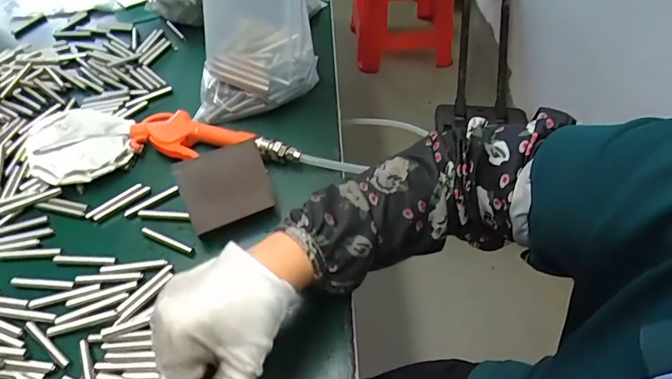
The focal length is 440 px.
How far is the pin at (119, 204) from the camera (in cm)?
43.3
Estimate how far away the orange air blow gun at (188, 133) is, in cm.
47.7
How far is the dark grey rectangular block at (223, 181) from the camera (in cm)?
39.2
